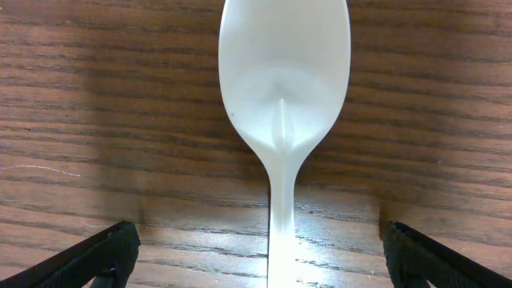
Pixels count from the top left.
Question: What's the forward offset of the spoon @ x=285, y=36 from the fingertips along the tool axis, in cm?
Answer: It's 1.1 centimeters.

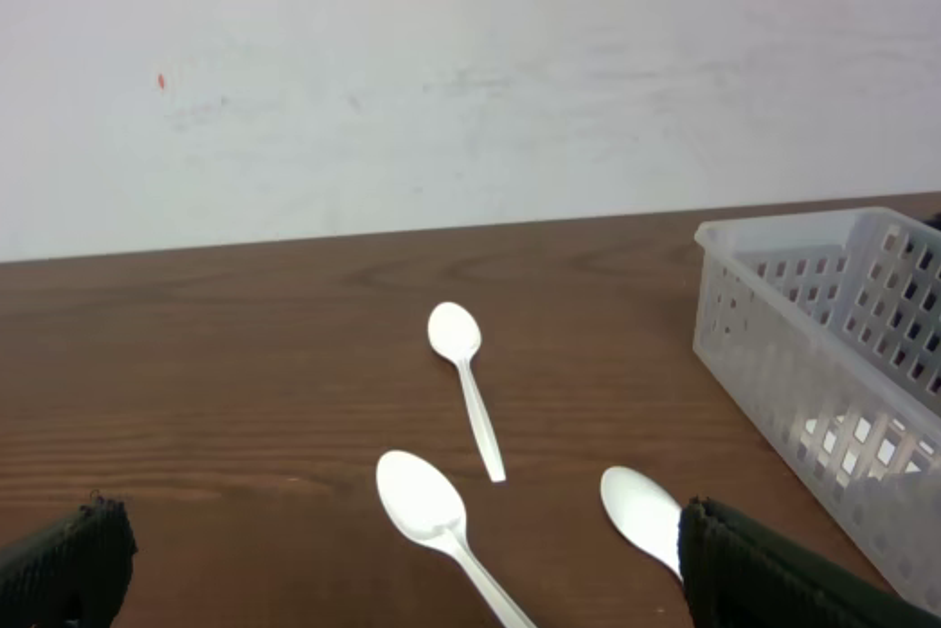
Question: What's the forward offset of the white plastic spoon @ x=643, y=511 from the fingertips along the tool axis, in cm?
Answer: It's 14.7 centimeters.

